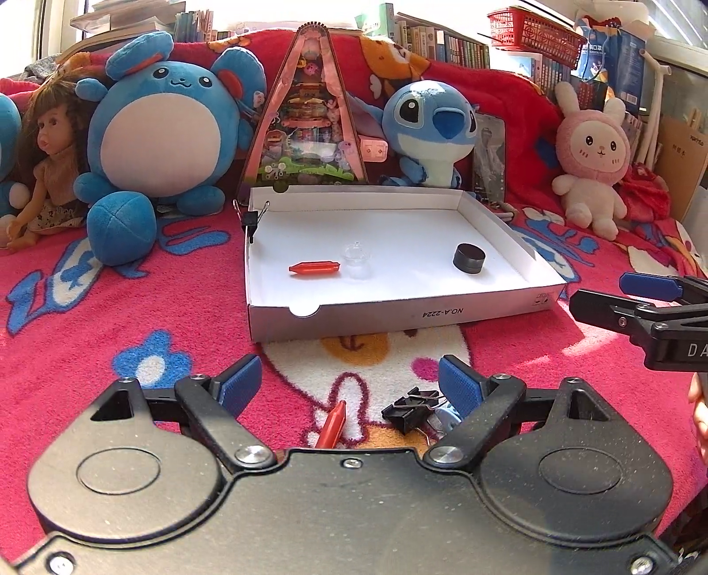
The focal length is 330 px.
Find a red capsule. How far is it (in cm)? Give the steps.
Pixel: (314, 267)
Opposite edges: (288, 270), (339, 267)
Apparent size = sqrt((339 - 288)**2 + (270 - 267)**2) = 51 px
Physical size ~ 4.7 cm
Depth = focal length * physical size / apparent size = 330 * 4.7 / 51 = 30.4 cm
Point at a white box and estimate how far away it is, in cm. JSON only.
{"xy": [398, 316], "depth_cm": 24.5}
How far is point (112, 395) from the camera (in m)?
0.074
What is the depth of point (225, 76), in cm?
34.1
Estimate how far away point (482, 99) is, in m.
0.492
